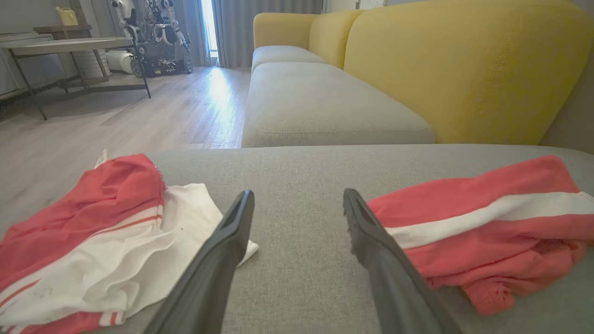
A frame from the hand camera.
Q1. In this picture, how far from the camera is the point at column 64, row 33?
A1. 1.92 m

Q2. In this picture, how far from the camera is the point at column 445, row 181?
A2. 0.25 m

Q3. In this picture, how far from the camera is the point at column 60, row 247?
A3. 0.20 m

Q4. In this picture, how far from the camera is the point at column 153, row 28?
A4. 2.70 m

